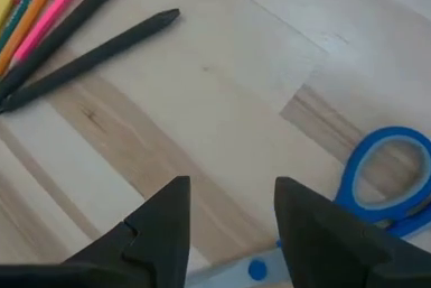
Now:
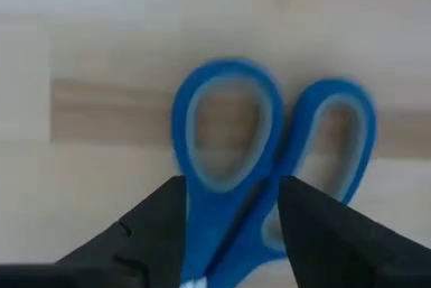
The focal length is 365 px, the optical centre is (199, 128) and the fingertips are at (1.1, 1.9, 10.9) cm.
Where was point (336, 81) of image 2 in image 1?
out of view
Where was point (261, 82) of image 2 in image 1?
[429, 154]
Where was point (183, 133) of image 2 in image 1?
[358, 161]
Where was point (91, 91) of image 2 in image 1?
[320, 104]
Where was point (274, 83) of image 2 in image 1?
out of view
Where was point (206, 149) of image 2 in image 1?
[365, 181]
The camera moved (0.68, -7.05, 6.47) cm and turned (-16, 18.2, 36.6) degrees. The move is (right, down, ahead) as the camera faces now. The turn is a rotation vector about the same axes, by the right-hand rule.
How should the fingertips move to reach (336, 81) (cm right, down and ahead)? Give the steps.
Same point in image 1: out of view, so can't triangulate
Estimated depth ≈ 13.0 cm
Right of the camera = (x − centre x) × depth / focal length = (336 − 199) × 13.0 / 365 = 4.9 cm
Down from the camera = (y − centre y) × depth / focal length = (81 − 128) × 13.0 / 365 = -1.7 cm
Offset = (right, down, depth) − fingertips = (4.9, -1.7, 13.0) − (1.1, 1.9, 10.9) = (3.8, -3.6, 2.1) cm
Would closing now pinch that exact spot? no
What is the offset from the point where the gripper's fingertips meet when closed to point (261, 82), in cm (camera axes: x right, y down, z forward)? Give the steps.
Same point in image 1: (429, 154)
Lens distortion: small
Without the rotation = (429, 154) rotated by (16, -18.2, -36.6) degrees = (248, -40)
Shift in y = -40 − 82 = -122 px
Pixels from centre = -40 − 128 = -168 px
Depth = (focal length × move down − pixels from centre × move ahead) / shift = (365 × (-7.05) − (-168) × 6.47) / (-122) = (-2573.25 − (-1086.96)) / (-122) = -1486.29 / (-122) = 12.2 cm
Right of the camera = (x − centre x) × depth / focal length = (261 − 199) × 12.2 / 365 = 2.1 cm
Down from the camera = (y − centre y) × depth / focal length = (82 − 128) × 12.2 / 365 = -1.5 cm
Offset = (right, down, depth) − fingertips = (2.1, -1.5, 12.2) − (1.1, 1.9, 10.9) = (1.0, -3.4, 1.3) cm
Would closing now pinch that exact spot? no
